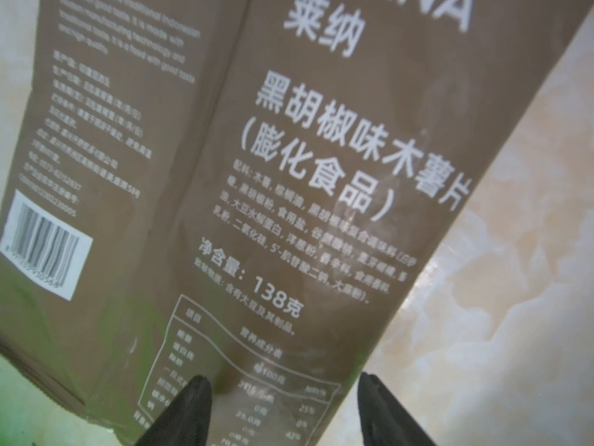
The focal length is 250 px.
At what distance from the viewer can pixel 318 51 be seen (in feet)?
0.244

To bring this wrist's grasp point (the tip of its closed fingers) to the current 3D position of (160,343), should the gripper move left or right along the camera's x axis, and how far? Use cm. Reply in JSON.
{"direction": "left", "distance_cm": 5.3}

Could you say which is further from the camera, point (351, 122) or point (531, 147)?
point (531, 147)

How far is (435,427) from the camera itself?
0.109 metres

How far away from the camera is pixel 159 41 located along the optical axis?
9.9 cm

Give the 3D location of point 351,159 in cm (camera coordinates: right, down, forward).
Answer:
(1.6, -1.7, 7.5)

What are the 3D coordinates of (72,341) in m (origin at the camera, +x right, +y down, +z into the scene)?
(-0.112, 0.055, 0.115)

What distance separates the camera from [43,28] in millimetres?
110

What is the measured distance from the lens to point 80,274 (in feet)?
0.369

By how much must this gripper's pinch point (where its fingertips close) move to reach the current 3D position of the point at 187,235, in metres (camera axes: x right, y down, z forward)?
(-0.038, -0.051, 0.001)

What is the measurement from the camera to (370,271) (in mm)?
81

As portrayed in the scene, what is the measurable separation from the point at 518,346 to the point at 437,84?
0.103 m

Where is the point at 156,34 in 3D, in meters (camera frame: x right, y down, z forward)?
(-0.055, -0.068, 0.099)

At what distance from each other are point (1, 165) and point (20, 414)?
13.2 cm

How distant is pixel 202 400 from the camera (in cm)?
7.8

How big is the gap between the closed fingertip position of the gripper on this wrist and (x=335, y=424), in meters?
0.046

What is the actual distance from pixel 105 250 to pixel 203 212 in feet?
0.195

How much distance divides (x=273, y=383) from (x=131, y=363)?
0.070m

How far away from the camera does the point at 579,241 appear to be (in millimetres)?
99

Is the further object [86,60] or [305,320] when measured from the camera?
[86,60]

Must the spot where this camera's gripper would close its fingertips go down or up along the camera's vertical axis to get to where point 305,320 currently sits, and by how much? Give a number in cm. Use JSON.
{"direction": "up", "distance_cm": 2.5}

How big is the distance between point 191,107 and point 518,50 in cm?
10.2

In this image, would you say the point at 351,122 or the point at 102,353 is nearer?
the point at 351,122

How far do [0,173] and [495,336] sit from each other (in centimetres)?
24.7

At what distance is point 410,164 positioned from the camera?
0.241 feet
